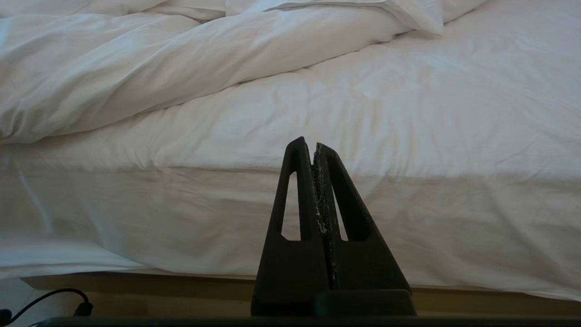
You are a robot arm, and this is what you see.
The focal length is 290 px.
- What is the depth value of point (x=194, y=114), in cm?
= 39.2
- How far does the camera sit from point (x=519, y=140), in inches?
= 15.0
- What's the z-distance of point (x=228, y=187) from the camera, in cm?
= 38.6
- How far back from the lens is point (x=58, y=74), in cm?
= 32.6
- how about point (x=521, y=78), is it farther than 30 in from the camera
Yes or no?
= No
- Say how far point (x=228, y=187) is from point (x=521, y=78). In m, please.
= 0.491
